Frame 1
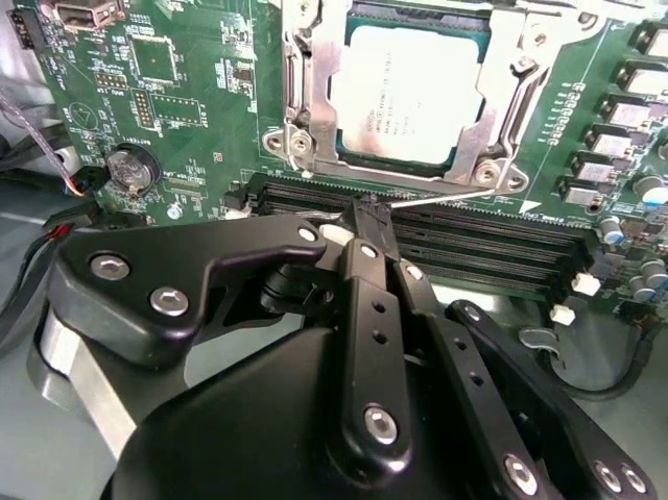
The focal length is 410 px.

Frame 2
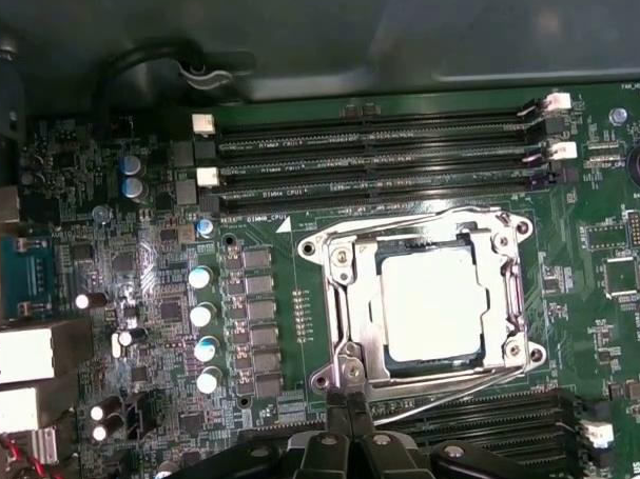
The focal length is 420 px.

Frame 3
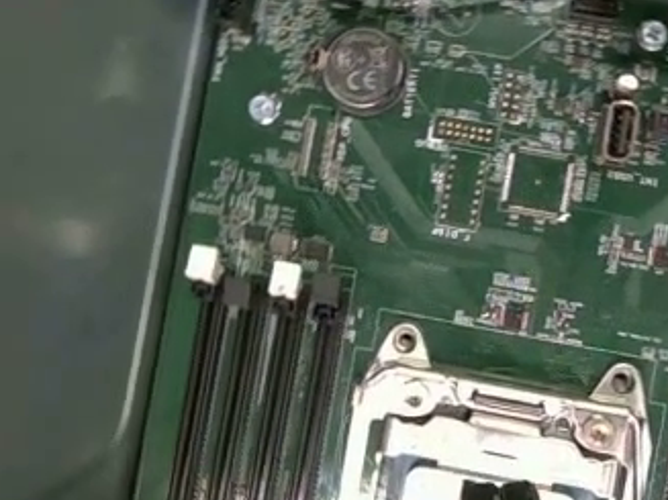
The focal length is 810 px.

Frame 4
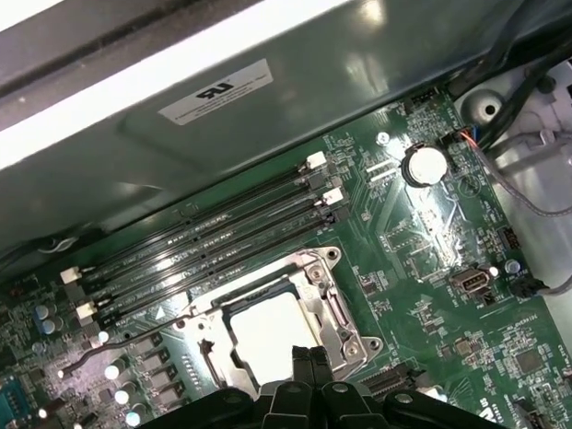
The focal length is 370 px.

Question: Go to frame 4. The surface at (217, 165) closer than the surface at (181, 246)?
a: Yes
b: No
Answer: a

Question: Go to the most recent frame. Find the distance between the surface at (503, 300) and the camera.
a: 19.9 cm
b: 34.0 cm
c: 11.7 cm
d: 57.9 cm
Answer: a

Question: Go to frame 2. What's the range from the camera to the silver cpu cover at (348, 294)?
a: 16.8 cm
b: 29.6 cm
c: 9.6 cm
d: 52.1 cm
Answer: a

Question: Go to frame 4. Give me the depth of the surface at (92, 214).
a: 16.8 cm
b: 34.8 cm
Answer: a

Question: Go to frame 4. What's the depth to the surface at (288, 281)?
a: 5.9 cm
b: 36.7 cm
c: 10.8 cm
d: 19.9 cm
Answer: d

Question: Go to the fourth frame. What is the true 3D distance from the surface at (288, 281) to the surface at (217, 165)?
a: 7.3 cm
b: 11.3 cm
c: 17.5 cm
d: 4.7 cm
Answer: a

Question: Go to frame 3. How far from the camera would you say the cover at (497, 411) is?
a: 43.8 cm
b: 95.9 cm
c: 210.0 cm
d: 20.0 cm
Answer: d

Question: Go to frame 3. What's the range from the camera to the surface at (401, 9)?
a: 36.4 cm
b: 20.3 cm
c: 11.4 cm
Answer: b

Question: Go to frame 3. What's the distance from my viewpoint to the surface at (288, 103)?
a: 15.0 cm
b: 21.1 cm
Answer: b

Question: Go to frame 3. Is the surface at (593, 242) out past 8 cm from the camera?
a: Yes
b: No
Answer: a

